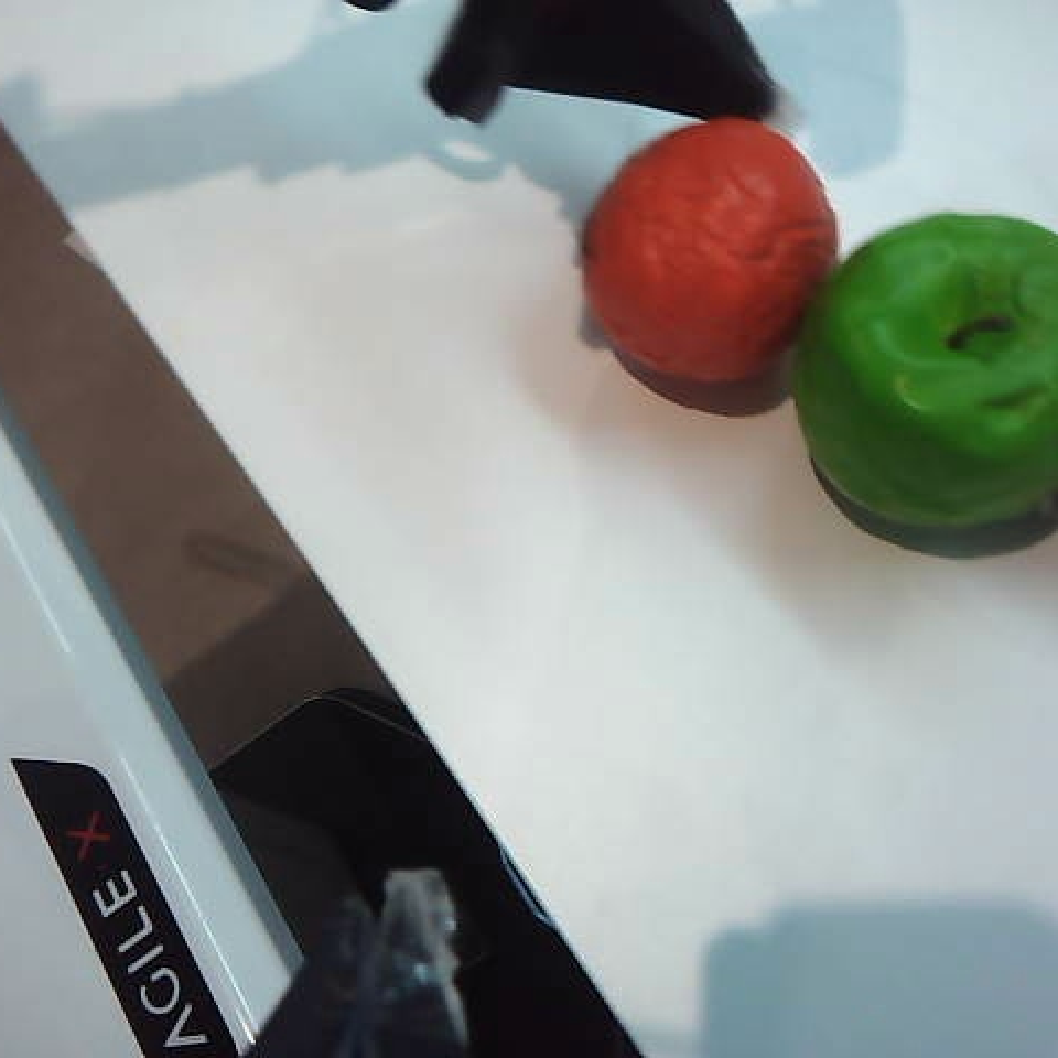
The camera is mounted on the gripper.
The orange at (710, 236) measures 6.5 cm across.
